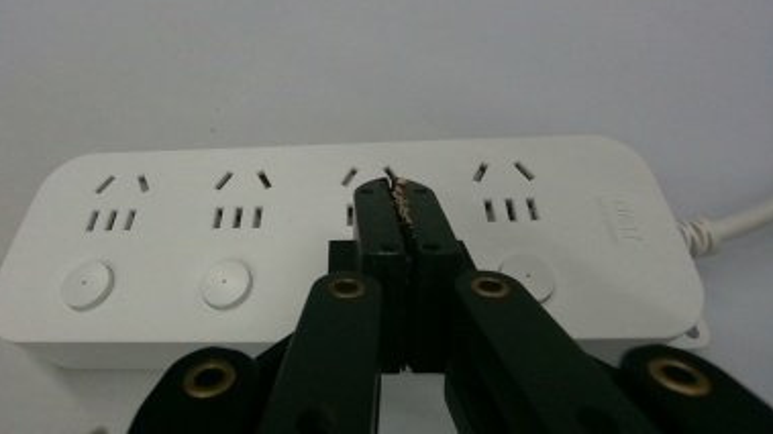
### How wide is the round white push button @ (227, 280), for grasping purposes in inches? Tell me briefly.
Something like 0.5 inches.

